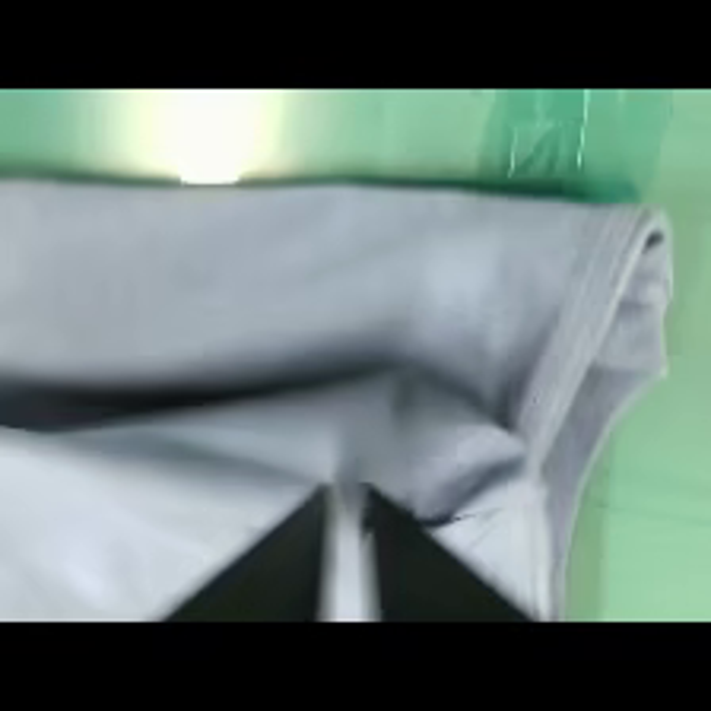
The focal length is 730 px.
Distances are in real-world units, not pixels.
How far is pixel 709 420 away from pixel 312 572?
0.165 m

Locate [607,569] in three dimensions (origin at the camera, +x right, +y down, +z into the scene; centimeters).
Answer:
(10.6, 6.2, 25.8)

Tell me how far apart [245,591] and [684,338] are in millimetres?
170

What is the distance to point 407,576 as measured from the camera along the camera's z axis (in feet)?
0.410

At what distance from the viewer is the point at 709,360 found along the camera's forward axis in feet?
0.726

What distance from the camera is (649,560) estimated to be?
9.99 inches

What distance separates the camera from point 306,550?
0.129 meters

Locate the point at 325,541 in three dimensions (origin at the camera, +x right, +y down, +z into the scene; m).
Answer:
(0.003, 0.028, 0.137)

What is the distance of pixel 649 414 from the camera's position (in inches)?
9.13

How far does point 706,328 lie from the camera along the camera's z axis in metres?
0.218

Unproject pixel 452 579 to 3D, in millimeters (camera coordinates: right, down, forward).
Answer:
(23, 30, 118)

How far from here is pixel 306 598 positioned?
0.393ft

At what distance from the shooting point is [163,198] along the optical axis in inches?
9.27

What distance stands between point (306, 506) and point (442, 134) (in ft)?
0.407

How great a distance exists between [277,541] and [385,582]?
25mm

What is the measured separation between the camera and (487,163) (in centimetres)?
21.3

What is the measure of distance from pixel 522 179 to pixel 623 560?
137 millimetres
